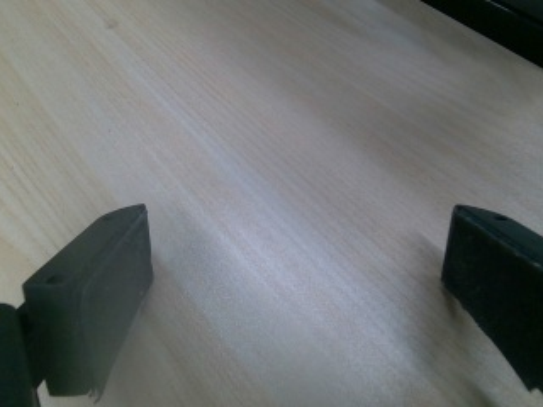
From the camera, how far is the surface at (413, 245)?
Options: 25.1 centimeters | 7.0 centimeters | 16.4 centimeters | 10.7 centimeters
10.7 centimeters
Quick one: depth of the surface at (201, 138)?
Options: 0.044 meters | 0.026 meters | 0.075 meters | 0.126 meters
0.126 meters
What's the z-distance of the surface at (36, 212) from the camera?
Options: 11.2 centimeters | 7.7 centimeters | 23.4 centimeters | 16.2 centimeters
11.2 centimeters
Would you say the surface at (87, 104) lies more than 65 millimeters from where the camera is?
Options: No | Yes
Yes
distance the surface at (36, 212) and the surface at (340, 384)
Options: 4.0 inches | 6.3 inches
4.0 inches
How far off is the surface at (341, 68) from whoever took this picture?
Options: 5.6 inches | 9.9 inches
5.6 inches
